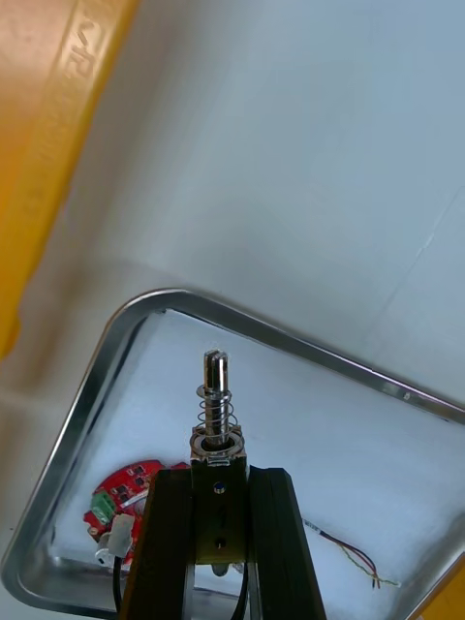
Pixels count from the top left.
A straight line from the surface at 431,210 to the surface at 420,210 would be 0.8 cm long.
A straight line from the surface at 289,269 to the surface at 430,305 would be 11.0 cm long.
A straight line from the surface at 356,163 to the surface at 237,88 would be 8.1 cm long.
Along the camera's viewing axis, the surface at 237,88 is 20.2 cm out.
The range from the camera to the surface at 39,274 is 21.8 cm.
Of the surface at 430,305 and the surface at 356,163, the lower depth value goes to the surface at 356,163.
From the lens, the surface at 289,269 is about 24.1 cm away.
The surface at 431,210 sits 24.2 cm from the camera.
